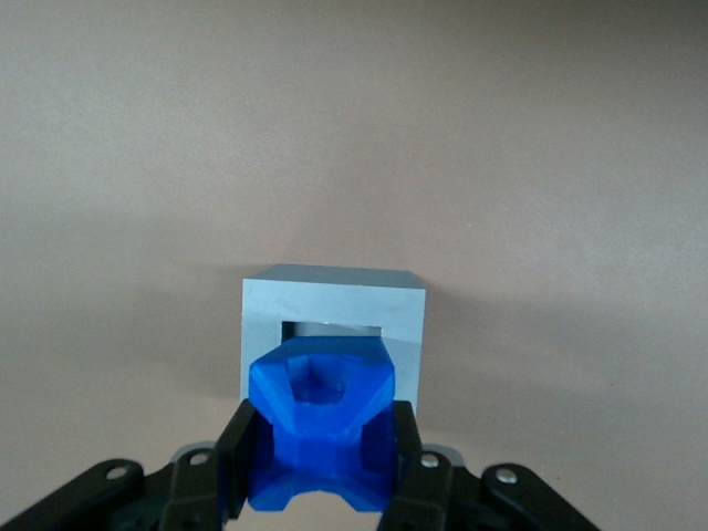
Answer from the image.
The image puts the surface at (302, 96) at a depth of 27 cm.
The estimated depth of the surface at (116, 471) from the camera is 10 cm.
Seen from the camera, of the surface at (647, 326) and the surface at (512, 492) the further one is the surface at (647, 326).
The surface at (587, 101) lies at roughly 27 cm from the camera.
The camera is separated from the surface at (575, 129) by 27 cm.
A straight line from the surface at (647, 326) to the surface at (451, 232) would be 15 cm long.
